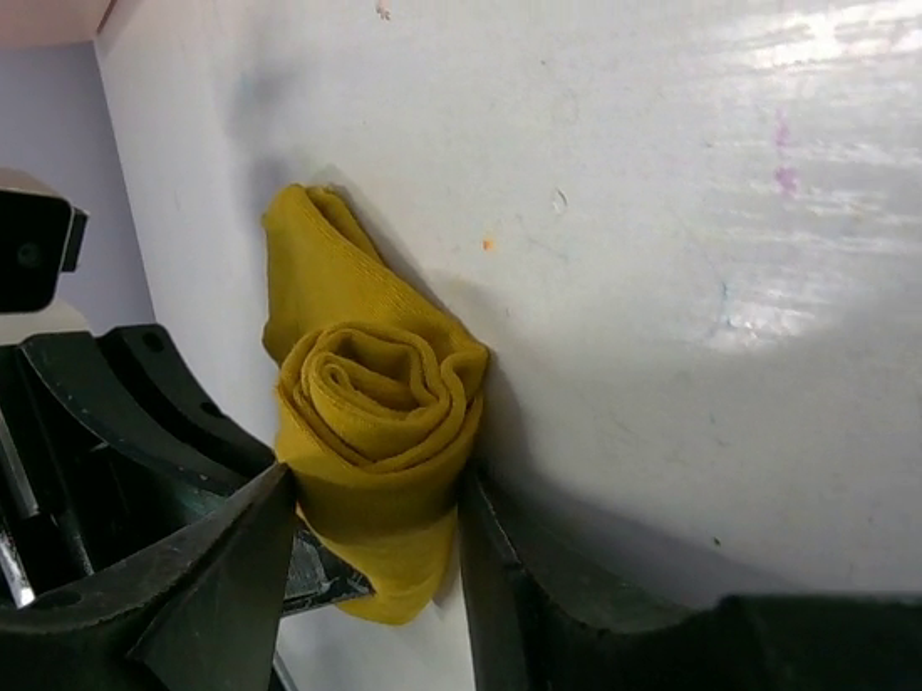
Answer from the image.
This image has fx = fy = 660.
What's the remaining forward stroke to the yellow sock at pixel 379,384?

0.6cm

